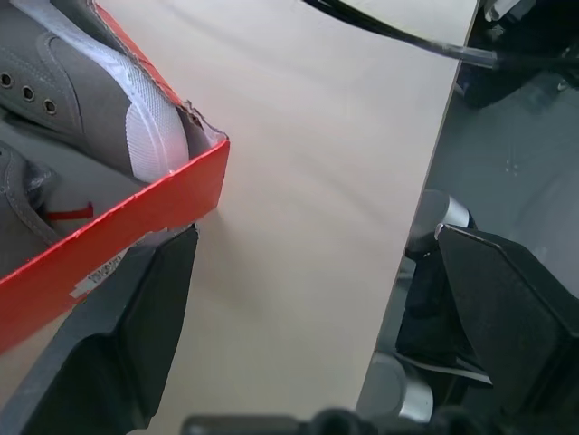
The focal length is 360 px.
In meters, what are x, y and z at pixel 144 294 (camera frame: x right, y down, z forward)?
(-0.028, 0.015, 0.067)

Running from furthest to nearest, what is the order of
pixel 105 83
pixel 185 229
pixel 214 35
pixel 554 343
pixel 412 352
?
pixel 412 352
pixel 214 35
pixel 105 83
pixel 185 229
pixel 554 343

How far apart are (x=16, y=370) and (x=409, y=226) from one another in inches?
10.79

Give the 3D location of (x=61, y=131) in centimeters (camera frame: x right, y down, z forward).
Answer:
(-13.3, -5.0, 20.4)

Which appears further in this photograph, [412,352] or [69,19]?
[412,352]

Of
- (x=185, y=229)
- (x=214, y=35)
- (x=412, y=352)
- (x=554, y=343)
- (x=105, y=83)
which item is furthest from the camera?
(x=412, y=352)

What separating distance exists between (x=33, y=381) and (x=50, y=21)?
22.2 cm

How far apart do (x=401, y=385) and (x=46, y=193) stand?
0.391 meters

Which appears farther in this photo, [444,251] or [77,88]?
[77,88]

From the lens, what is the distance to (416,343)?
441mm

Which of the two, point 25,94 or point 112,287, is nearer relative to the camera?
point 112,287

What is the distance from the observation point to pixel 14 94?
0.195 metres

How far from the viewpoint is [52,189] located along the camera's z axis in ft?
0.710

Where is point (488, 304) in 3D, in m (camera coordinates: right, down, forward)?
(0.043, 0.019, 0.075)

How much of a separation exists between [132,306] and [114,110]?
0.159 metres

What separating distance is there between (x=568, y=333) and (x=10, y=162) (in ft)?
0.771

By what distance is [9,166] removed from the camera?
0.598 ft

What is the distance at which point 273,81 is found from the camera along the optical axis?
0.308 m

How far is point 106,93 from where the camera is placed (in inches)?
7.43

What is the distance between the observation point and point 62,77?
19.2 centimetres

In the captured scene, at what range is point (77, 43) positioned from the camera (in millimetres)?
194

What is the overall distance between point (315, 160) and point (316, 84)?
0.262 ft

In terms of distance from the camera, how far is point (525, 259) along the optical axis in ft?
0.239
